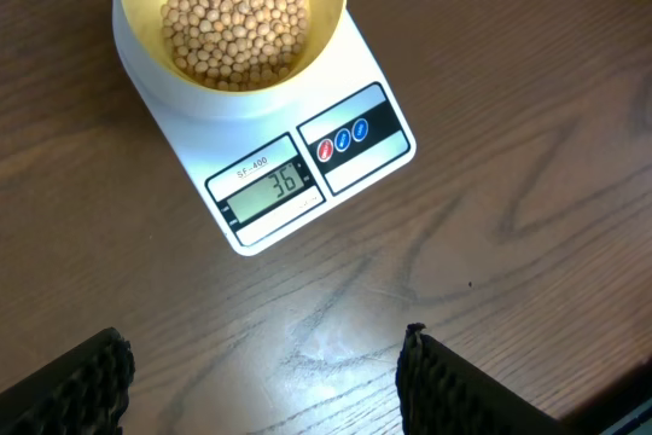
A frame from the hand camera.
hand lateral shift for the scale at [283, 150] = right 1.0 centimetres
